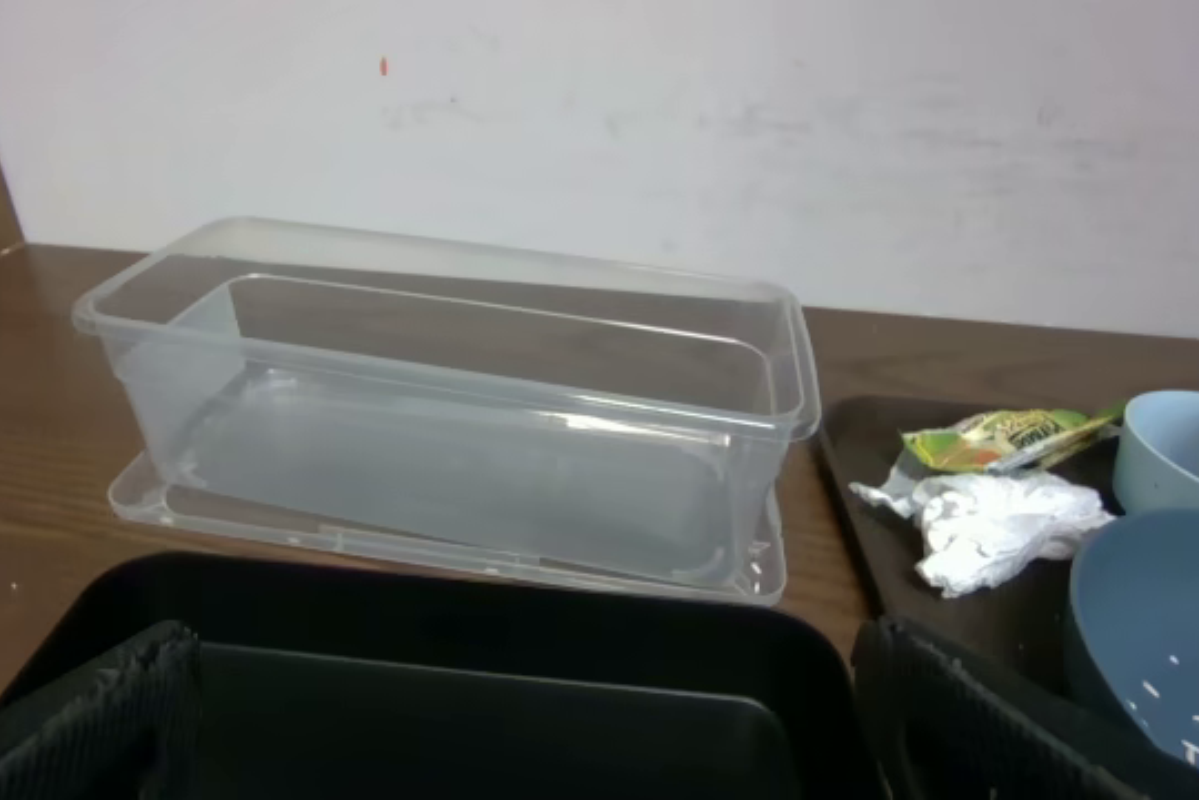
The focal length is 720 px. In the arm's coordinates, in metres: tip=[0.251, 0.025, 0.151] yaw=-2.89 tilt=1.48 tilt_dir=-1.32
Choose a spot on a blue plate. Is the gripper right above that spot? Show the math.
Blue plate: at (1151, 581)
Where the gripper would land: below the image
Offset right in the image ~ 0.275 m
Offset up in the image ~ 0.158 m
Image right, in the arm's axes = (cos(yaw), sin(yaw)) = (cos(-2.89), sin(-2.89)) = (-0.969, -0.249)
Image up, in the arm's axes = (-sin(yaw), cos(yaw)) = (0.249, -0.969)
Move = offset right * image right + offset up * image up = 0.275 * (-0.969, -0.249) + 0.158 * (0.249, -0.969) = (-0.227, -0.222) m
Target = tip + move = (0.251, 0.025) + (-0.227, -0.222) = (0.024, -0.197) m
Length of the move = sqrt((-0.227)**2 + (-0.222)**2) = 0.318 m
Lined up (within 0.02 m)? 0.318 >= 0.02, so no
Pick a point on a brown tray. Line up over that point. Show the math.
Brown tray: at (1002, 621)
Where the gripper would land: below the image
Offset right in the image ~ 0.217 m
Offset up in the image ~ 0.154 m
Image right, in the arm's axes = (cos(yaw), sin(yaw)) = (cos(-2.89), sin(-2.89)) = (-0.969, -0.249)
Image up, in the arm's axes = (-sin(yaw), cos(yaw)) = (0.249, -0.969)
Move = offset right * image right + offset up * image up = 0.217 * (-0.969, -0.249) + 0.154 * (0.249, -0.969) = (-0.172, -0.203) m
Target = tip + move = (0.251, 0.025) + (-0.172, -0.203) = (0.079, -0.178) m
Length of the move = sqrt((-0.172)**2 + (-0.203)**2) = 0.266 m
Already lined up (within 0.02 m)? 0.266 >= 0.02, so no
